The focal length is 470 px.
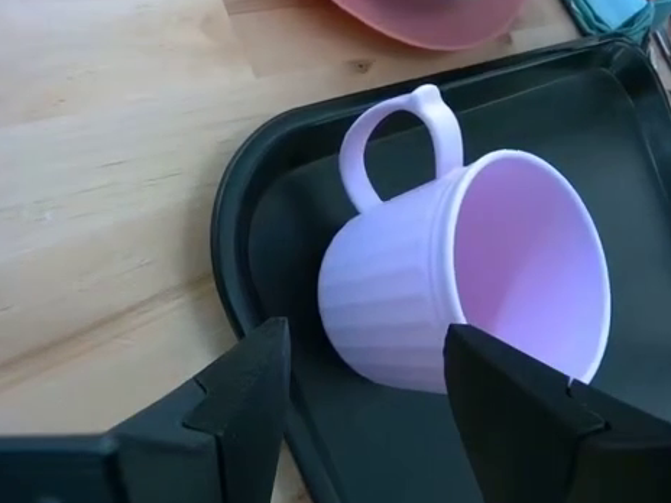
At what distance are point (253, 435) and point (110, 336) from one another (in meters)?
0.12

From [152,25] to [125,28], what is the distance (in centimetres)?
1.2

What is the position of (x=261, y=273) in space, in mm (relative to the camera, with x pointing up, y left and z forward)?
(-10, 32, 199)

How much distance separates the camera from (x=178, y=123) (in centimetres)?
19.3

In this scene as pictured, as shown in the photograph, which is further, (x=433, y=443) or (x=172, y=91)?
(x=433, y=443)

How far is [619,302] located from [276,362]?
1.183 feet

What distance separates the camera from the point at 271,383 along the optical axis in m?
0.08

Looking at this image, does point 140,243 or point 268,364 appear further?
point 140,243

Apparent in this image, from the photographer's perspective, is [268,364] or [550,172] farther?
[550,172]

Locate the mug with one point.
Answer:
(467, 282)

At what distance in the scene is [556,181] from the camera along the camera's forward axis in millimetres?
175

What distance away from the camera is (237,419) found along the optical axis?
0.06m

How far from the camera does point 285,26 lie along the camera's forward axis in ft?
0.76

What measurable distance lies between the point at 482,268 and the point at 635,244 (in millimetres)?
257

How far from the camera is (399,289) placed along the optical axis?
0.497ft

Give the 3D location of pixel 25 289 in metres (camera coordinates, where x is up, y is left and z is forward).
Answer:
(-0.013, 0.104, 0.153)

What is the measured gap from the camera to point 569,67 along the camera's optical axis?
1.214 ft

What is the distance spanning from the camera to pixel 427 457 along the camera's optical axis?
0.23m
